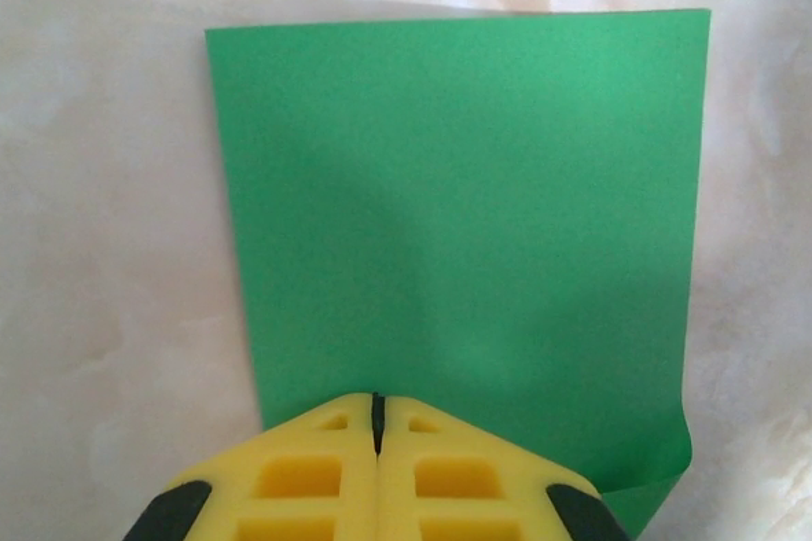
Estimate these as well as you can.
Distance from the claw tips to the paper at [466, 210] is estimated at 40 mm.
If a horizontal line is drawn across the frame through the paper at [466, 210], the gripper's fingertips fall below it.
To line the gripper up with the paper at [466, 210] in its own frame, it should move 15 mm to the right and 34 mm up.
